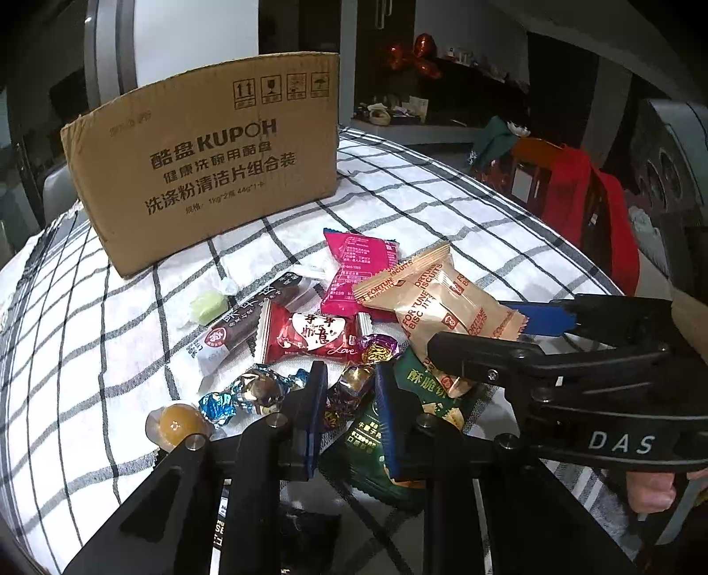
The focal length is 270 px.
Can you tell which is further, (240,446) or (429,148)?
(429,148)

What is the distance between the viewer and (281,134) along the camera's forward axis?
18.8cm

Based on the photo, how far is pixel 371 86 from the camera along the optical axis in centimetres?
190.6

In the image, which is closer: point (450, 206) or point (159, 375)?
point (159, 375)

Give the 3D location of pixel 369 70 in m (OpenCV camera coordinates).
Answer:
(0.168, -2.055, 1.772)

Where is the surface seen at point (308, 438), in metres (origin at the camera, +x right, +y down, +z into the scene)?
(-0.013, 0.041, 0.073)

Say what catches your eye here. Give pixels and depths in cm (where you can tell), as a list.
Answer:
- green packet (377, 447)
- pale green candy (207, 306): 15.6 cm
- checked tablecloth (88, 353)
- dark brown bar (246, 312): 14.5 cm
- open cardboard box (207, 164): 17.0 cm
- red heart packet (314, 337): 13.4 cm

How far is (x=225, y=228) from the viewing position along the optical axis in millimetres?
221

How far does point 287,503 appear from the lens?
0.093m

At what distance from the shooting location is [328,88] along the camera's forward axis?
177mm

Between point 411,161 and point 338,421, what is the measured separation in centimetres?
36.6

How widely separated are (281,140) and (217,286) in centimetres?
12.9

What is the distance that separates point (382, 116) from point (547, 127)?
2.894 meters

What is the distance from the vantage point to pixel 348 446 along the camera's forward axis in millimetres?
109

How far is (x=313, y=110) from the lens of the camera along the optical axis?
0.187 m

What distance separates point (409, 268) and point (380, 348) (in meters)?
0.044

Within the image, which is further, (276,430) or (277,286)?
(277,286)

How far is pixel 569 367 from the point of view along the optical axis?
0.206 feet
